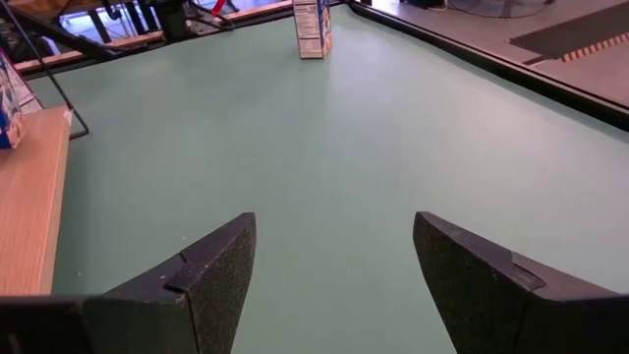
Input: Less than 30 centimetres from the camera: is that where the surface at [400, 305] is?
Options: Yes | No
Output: Yes
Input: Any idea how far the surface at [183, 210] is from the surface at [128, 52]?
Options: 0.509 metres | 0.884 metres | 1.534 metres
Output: 0.509 metres
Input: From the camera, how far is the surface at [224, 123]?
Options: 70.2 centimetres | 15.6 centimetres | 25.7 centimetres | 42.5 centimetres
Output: 42.5 centimetres
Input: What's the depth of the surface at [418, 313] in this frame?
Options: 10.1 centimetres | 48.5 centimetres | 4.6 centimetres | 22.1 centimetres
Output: 22.1 centimetres
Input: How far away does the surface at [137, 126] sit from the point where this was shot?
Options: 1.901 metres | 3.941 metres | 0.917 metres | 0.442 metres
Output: 0.442 metres
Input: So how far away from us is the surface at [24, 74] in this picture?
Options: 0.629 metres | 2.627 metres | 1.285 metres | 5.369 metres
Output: 0.629 metres
